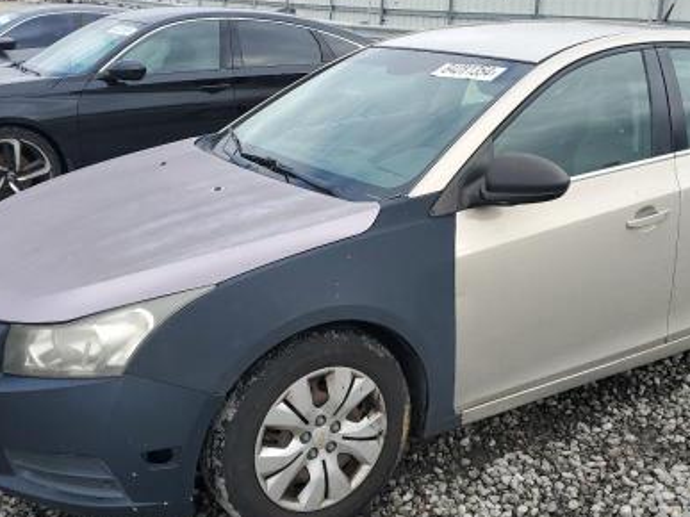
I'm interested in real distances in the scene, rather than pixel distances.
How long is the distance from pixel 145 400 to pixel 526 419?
5.81ft

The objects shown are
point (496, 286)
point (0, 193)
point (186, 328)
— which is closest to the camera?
point (186, 328)

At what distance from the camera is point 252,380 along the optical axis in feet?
8.66

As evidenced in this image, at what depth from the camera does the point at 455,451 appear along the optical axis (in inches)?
135

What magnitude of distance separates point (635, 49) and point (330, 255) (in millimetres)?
1700

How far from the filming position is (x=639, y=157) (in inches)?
133

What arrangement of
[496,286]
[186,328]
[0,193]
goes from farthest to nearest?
1. [0,193]
2. [496,286]
3. [186,328]

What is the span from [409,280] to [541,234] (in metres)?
0.55

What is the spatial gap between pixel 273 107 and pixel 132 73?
308cm

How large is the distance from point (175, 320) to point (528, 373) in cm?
136

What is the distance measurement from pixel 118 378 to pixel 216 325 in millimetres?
310

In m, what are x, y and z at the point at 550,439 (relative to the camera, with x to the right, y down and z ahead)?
(0.84, 0.74, 3.49)

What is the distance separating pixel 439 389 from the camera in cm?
301

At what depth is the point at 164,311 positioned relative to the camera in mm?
2547

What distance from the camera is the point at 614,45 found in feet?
11.3

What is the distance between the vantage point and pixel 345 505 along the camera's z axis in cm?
291

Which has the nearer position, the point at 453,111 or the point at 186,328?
the point at 186,328

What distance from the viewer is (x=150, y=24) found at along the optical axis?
7.14 meters

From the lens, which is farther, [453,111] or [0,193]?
[0,193]

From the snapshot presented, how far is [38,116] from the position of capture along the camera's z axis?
6.70 metres

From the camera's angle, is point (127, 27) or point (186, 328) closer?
point (186, 328)

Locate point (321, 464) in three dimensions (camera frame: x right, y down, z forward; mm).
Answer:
(-73, 670, 2822)

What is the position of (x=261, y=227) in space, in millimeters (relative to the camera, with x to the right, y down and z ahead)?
(-269, -101, 2835)
